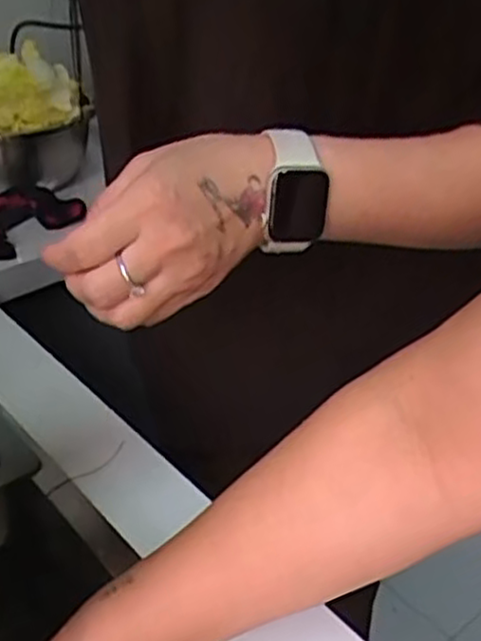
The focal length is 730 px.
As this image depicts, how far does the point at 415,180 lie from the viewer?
1.327ft

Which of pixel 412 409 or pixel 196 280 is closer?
pixel 412 409

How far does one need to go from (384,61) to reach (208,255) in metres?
0.144

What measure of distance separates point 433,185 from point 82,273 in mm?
193

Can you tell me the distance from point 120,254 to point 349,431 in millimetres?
138

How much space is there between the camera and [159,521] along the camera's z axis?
0.513 m

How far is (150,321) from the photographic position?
0.381 metres

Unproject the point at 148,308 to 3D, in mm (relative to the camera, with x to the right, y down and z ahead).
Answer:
(-46, -6, 369)

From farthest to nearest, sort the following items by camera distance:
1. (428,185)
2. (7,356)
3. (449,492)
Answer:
(7,356) > (428,185) > (449,492)

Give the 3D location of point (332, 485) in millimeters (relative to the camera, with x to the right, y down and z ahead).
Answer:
(43, 77, 339)

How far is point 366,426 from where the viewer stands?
0.343m

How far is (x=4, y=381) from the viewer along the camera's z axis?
0.696 m

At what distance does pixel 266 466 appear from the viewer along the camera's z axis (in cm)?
36.2

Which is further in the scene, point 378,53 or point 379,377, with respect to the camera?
point 378,53

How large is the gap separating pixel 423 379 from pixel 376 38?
0.607 feet

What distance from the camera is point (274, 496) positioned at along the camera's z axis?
1.138 ft

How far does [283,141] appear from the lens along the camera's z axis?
397 millimetres

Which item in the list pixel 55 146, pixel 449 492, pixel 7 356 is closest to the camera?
pixel 449 492

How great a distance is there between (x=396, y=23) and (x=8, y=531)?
1.479 feet

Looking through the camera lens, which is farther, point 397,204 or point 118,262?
point 397,204

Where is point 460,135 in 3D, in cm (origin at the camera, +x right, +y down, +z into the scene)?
(11.8, -9.9, 41.2)

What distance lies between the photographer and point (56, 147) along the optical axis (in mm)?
964

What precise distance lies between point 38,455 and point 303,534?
10.85 inches
